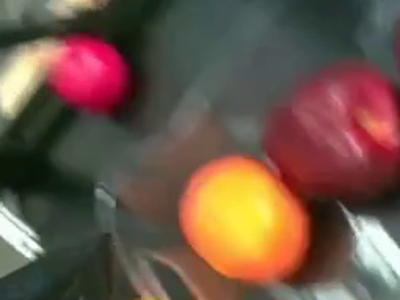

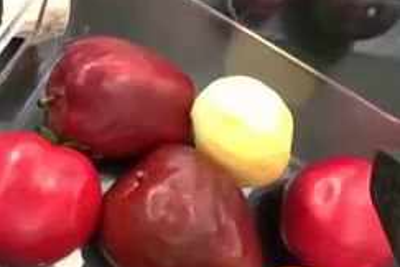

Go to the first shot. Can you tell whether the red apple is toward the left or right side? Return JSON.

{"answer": "right"}

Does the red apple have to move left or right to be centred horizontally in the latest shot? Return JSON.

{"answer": "right"}

